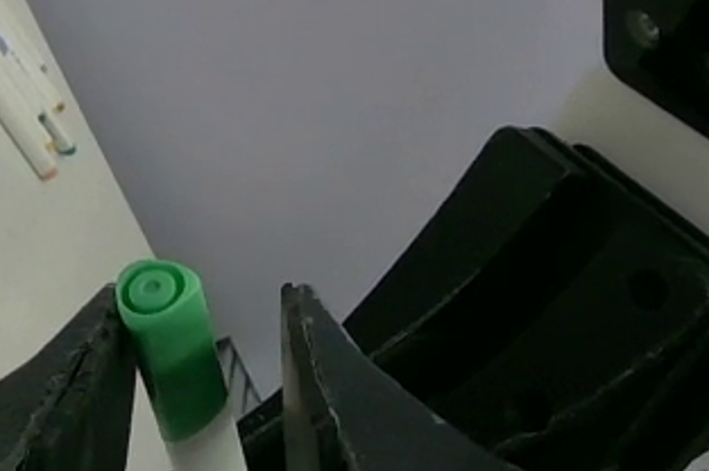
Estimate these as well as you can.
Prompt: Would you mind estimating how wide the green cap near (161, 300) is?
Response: 0.011 meters

